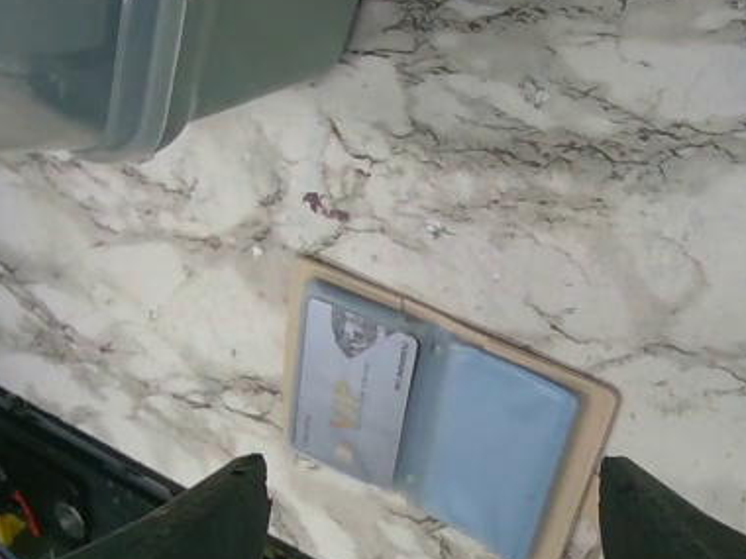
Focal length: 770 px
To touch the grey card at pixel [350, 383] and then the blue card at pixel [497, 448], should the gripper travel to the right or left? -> right
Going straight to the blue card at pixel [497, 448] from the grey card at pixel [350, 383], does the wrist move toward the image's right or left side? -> right
